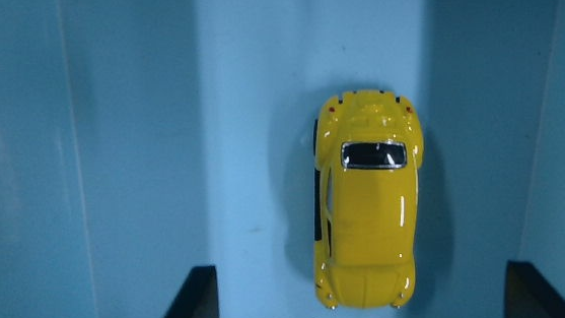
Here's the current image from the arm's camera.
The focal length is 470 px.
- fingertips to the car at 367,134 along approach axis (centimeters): 4.5
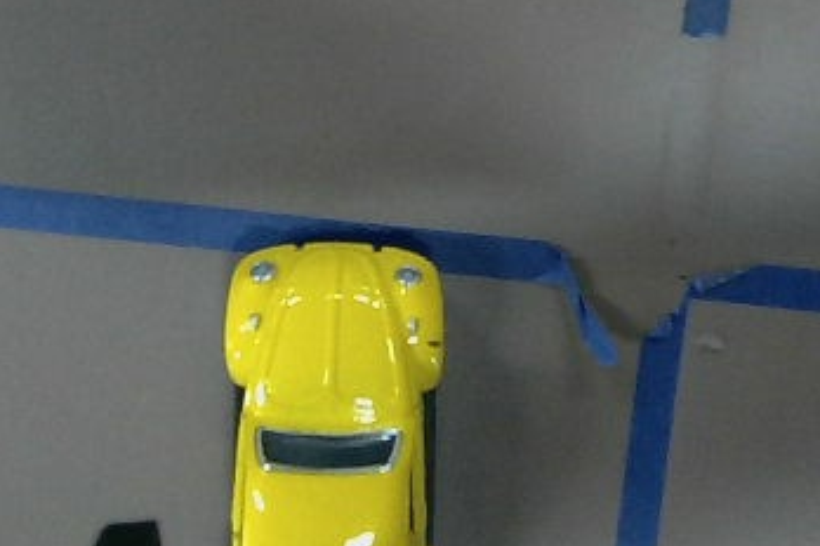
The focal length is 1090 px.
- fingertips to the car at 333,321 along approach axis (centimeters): 7.3
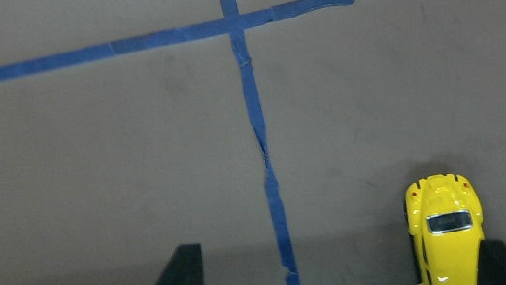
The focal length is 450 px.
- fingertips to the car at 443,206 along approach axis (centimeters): 11.2
